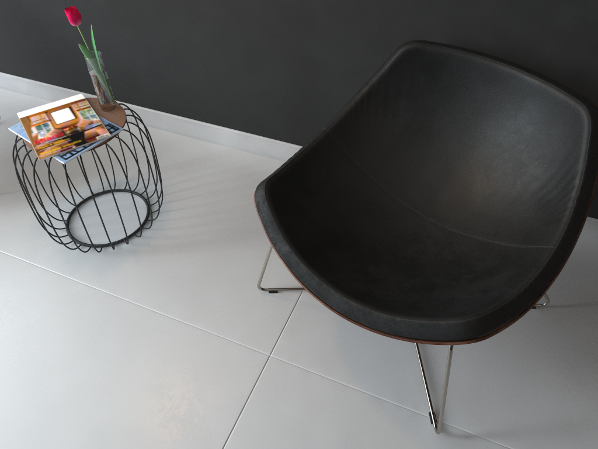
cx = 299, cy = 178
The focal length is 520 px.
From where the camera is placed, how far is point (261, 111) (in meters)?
2.11

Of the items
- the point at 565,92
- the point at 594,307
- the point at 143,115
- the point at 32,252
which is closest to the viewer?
the point at 565,92

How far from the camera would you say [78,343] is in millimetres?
1572

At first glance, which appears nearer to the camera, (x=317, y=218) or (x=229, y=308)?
(x=317, y=218)

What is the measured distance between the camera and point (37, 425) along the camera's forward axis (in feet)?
4.55

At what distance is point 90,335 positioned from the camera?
62.7 inches

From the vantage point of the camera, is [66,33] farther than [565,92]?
Yes

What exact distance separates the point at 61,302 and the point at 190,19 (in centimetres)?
111

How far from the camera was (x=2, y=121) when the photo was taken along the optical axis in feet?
8.15

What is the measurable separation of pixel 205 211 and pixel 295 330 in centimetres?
63

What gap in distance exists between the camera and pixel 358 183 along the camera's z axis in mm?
1598

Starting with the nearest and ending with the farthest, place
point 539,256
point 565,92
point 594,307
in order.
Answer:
point 539,256 → point 565,92 → point 594,307

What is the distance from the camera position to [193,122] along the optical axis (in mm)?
2294

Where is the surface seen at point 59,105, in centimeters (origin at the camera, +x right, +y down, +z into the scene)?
(-81, -25, 176)

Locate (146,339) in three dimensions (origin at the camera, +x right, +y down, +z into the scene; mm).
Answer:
(-468, 493, 1580)

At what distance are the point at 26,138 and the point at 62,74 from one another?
3.13ft

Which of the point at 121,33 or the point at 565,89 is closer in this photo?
the point at 565,89

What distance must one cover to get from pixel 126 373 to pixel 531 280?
1130mm

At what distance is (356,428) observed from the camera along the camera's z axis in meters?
1.37

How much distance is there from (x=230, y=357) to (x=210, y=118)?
1088mm

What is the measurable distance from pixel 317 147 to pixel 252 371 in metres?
0.69

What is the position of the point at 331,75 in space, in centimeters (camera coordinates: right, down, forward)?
(12, -37, 187)

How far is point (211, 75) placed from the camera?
2.10 m
